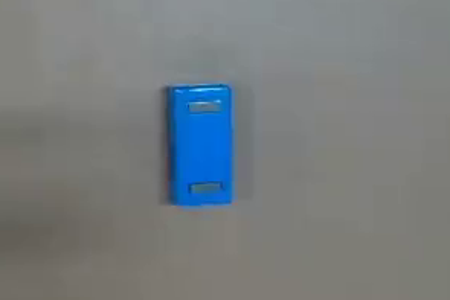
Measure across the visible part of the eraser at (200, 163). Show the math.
Physical size ~ 11.0 cm
Edge pixels: (200, 84), (200, 206)
Apparent size = 206 - 84 = 122 px
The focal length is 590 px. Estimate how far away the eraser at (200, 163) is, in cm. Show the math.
Distance = focal length * physical size / apparent size = 590 * 11.0 / 122 = 53.2 cm
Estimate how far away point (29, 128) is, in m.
0.54
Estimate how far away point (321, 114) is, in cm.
55.2
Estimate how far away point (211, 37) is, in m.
0.54
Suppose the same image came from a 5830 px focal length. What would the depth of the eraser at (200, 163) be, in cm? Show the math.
Distance = focal length * physical size / apparent size = 5830 * 11.0 / 122 = 525.7 cm
